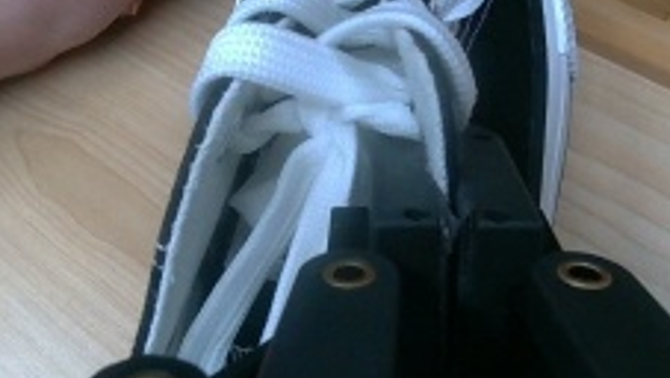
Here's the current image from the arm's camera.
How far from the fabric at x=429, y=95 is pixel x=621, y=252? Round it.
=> 13 cm.
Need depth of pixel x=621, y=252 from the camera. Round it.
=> 21 cm.
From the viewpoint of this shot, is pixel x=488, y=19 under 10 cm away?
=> Nope.
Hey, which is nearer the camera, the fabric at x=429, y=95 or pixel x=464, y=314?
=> Pixel x=464, y=314.
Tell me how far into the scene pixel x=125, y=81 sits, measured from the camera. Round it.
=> 27 cm.
